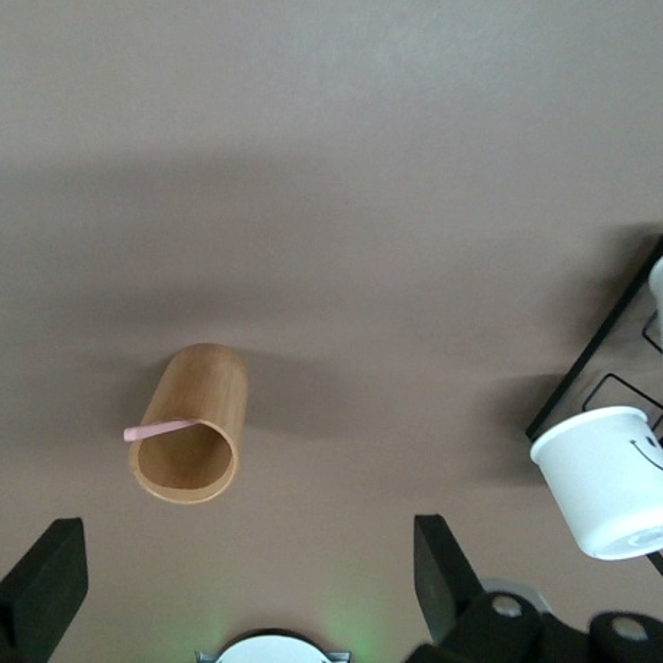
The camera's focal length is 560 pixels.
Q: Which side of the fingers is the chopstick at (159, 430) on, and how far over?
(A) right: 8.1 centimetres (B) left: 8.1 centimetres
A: (B) left: 8.1 centimetres
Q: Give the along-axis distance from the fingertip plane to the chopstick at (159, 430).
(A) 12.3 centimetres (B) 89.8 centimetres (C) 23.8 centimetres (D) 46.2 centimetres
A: (C) 23.8 centimetres
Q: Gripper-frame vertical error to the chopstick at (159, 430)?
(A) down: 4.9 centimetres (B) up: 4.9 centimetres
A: (A) down: 4.9 centimetres
